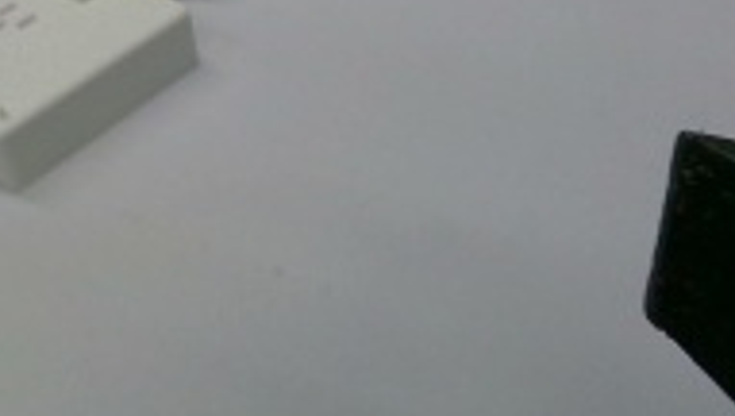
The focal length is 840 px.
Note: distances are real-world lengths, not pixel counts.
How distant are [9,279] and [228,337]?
2.68 inches

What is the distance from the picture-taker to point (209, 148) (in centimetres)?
27.1

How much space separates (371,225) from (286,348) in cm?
4.8

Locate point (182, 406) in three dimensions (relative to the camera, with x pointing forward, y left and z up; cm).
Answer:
(20.9, 4.6, -4.9)

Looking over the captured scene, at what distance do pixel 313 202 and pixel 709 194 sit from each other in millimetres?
170

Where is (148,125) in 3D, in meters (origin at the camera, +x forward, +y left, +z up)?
(0.278, 0.075, 0.028)

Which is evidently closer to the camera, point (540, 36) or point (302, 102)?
point (302, 102)

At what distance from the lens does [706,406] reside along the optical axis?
0.716ft

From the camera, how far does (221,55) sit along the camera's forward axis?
304mm

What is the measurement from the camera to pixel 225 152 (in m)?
0.269

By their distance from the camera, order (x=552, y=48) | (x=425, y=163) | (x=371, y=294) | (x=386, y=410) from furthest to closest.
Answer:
(x=552, y=48) > (x=425, y=163) > (x=371, y=294) > (x=386, y=410)

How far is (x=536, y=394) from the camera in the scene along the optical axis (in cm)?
21.7

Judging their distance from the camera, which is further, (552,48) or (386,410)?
(552,48)

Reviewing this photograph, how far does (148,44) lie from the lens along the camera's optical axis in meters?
0.272

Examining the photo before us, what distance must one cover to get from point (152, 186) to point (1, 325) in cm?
6.3

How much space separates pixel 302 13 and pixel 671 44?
0.428 ft

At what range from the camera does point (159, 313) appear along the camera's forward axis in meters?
0.227

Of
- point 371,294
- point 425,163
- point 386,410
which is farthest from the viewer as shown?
point 425,163

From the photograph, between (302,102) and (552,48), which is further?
(552,48)

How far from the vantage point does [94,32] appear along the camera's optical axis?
27.1 centimetres

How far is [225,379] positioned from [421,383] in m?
0.048

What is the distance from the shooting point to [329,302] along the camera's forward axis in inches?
9.13

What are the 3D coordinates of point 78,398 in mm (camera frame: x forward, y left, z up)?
(208, 73, -49)
